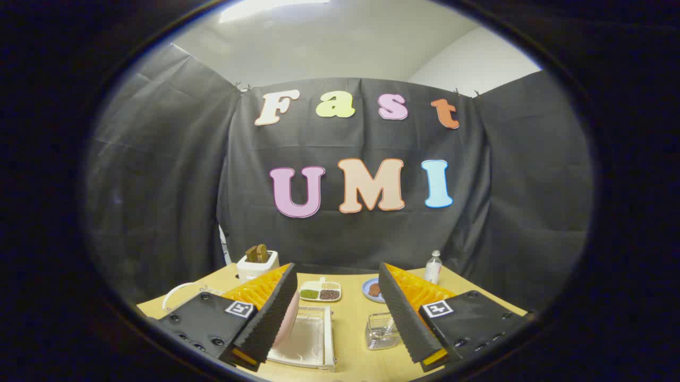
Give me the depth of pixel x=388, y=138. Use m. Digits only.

0.958

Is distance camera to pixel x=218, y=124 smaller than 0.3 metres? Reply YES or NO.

NO

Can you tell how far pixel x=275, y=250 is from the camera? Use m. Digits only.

0.937

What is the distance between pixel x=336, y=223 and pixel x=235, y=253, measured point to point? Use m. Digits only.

0.698

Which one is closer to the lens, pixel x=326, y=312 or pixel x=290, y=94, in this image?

pixel x=326, y=312

